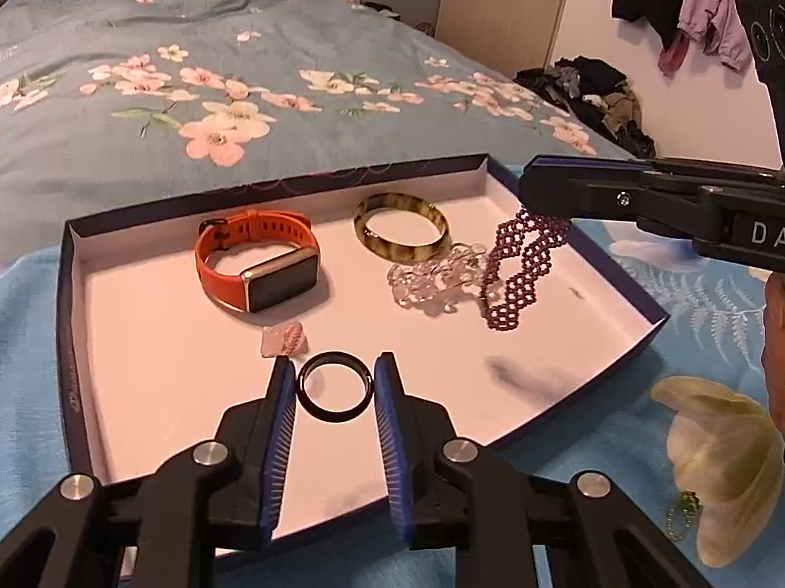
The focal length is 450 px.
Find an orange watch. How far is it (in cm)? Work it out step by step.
Location: (284, 276)
Endpoints: (198, 274), (318, 244)
Apparent span = sqrt((318 - 198)^2 + (274 - 244)^2) = 124 px
Physical span ≈ 6.2 cm
Depth = focal length * physical span / apparent span = 450 * 6.2 / 124 = 22.5 cm
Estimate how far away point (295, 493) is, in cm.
15.2
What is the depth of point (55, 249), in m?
0.236
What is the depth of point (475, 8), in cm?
206.8
